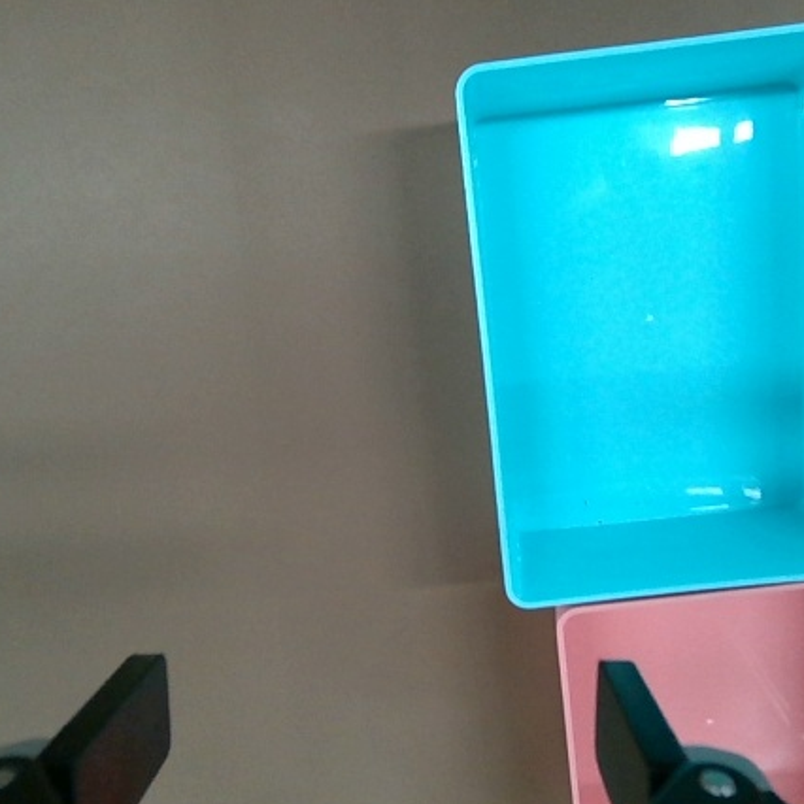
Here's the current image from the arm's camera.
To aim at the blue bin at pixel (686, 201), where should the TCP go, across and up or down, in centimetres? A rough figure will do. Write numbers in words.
Right: nineteen centimetres, up: sixteen centimetres

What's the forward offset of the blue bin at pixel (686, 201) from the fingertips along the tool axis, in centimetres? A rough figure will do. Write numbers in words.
Thirty-six centimetres

